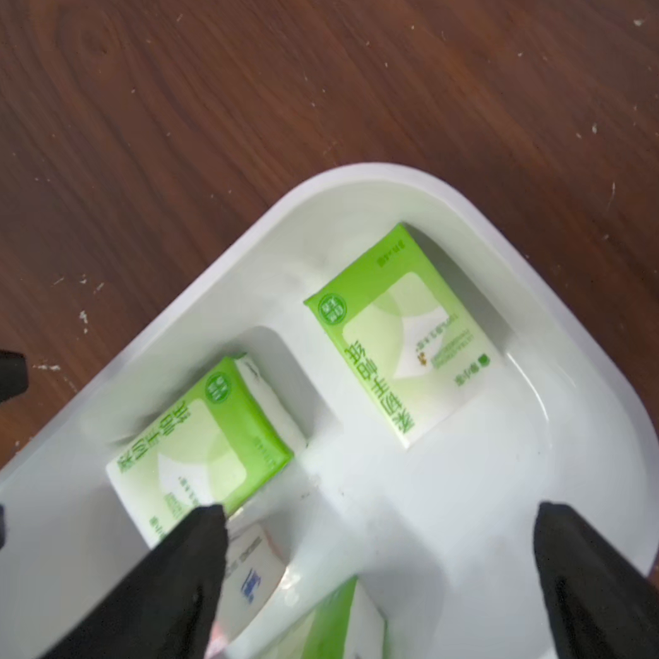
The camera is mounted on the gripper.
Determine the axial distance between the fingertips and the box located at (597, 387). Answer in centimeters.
Around 5.2 cm forward.
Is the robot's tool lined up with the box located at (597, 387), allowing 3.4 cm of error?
no
